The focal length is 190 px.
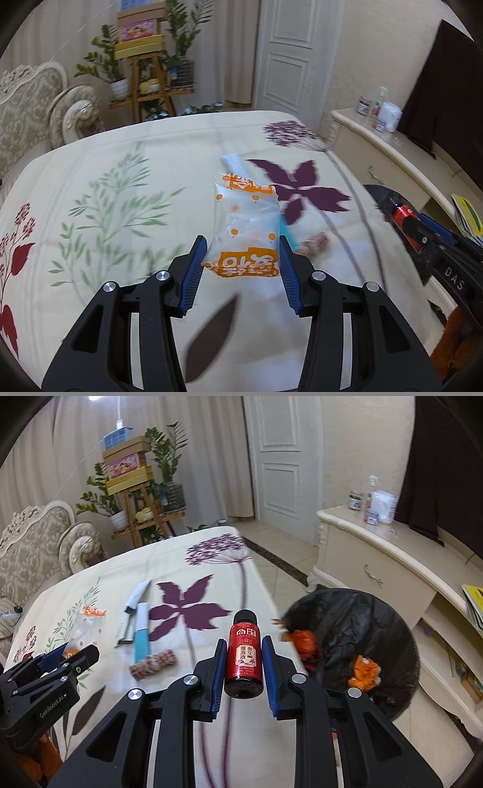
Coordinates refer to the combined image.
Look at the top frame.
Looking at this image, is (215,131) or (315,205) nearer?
(315,205)

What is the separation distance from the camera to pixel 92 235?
15.7 centimetres

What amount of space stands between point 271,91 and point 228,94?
491 millimetres

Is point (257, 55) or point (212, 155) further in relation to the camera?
point (257, 55)

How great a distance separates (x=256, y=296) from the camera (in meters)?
0.138

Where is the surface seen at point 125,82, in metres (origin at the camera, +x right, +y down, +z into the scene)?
(-0.701, -0.671, 0.802)

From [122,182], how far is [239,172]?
0.164 meters

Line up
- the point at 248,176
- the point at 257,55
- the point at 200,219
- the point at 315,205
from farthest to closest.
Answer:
the point at 257,55, the point at 248,176, the point at 315,205, the point at 200,219

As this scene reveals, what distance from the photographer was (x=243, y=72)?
1.705 m

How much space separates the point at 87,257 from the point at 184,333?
129mm

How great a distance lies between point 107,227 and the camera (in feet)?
0.553

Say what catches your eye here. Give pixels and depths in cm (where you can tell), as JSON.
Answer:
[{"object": "floral tablecloth", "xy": [121, 181], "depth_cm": 22.1}, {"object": "red bottle", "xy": [403, 216]}]

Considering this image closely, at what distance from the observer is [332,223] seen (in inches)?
7.56

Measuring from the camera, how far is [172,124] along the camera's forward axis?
0.334 meters

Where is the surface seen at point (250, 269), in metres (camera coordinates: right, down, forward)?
(0.005, 0.044, 0.103)

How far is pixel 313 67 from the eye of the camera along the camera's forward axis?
121.3 cm

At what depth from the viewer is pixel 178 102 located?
1.412 meters

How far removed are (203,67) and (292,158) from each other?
1765 millimetres
